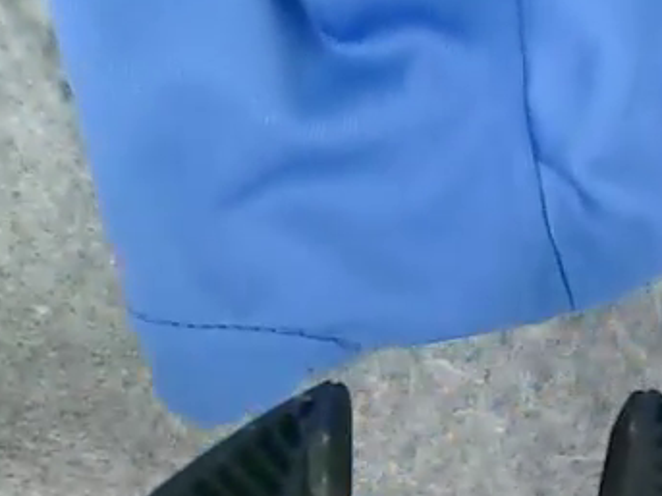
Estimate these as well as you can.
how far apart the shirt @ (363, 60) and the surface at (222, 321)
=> approximately 6.9 cm
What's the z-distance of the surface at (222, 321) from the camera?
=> approximately 20.6 cm
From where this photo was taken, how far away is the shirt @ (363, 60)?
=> approximately 17.7 cm
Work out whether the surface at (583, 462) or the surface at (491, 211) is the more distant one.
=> the surface at (583, 462)
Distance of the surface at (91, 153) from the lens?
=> approximately 19.2 cm
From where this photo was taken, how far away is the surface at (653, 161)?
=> approximately 19.2 cm
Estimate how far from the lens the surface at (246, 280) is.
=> approximately 20.0 cm
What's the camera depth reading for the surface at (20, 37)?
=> approximately 18.8 cm
